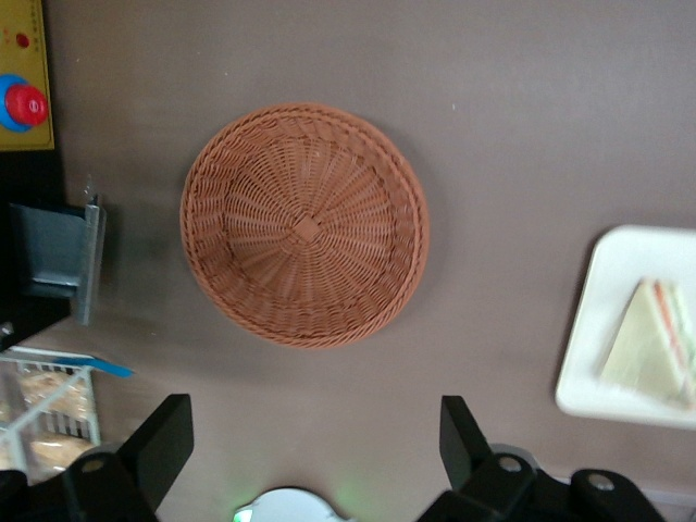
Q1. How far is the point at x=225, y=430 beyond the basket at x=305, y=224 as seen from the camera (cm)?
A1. 14.2cm

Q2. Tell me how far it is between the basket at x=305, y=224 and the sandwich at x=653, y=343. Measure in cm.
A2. 47.8cm

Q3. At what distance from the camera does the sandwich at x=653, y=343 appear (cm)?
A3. 54.9cm

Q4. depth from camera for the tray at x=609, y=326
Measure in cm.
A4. 54.7cm

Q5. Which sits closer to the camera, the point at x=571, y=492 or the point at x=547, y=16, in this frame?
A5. the point at x=571, y=492

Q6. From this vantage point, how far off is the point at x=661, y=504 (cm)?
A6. 63.2cm

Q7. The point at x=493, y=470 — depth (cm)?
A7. 10.2cm

